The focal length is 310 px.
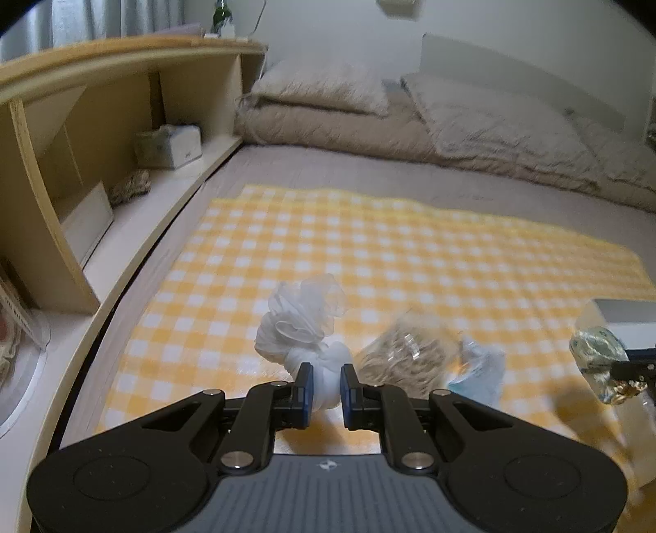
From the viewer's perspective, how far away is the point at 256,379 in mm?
262

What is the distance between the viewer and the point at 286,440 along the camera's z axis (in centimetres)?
22.4

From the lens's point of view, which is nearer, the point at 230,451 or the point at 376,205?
the point at 230,451

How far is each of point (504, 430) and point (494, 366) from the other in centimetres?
25.1

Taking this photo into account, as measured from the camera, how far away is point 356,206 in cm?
51.5

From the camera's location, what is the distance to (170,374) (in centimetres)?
25.2

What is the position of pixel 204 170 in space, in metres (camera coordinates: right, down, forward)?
(-0.252, -0.265, 0.549)

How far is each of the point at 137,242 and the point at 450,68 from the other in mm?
1176

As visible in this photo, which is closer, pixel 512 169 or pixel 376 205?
pixel 376 205

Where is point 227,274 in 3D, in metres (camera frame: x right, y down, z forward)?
(-0.124, -0.031, 0.362)

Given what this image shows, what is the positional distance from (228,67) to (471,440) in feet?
2.947

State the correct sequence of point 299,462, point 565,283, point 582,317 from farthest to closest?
point 565,283, point 582,317, point 299,462

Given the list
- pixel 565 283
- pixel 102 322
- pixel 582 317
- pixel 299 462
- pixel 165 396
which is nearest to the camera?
pixel 299 462

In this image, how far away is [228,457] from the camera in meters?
0.060

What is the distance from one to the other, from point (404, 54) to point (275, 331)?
46.07 inches

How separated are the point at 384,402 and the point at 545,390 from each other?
30.0cm

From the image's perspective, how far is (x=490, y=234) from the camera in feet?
1.619

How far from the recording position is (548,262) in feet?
1.462

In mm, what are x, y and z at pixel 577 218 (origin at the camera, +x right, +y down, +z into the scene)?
(667, -217, 594)

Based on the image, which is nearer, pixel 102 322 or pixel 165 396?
pixel 165 396

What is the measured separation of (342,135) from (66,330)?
729mm

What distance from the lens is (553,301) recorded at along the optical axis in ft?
1.239

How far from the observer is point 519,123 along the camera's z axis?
720mm
